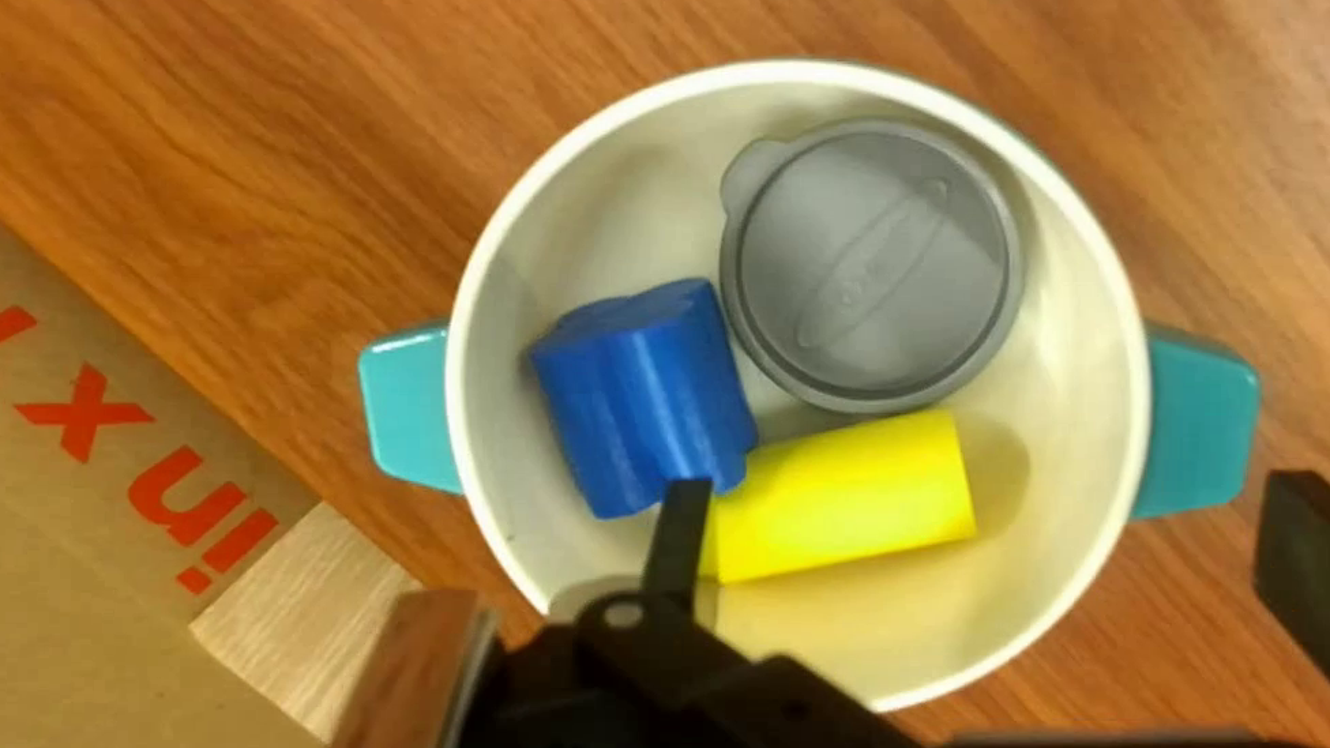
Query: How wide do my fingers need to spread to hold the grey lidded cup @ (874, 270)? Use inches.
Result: 2.6 in
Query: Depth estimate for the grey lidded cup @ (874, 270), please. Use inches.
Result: 8.6 in
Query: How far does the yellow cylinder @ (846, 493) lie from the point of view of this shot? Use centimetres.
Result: 21.2 cm
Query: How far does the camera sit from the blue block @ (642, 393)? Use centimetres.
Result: 20.0 cm
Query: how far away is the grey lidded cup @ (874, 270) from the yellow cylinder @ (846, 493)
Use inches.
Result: 1.9 in
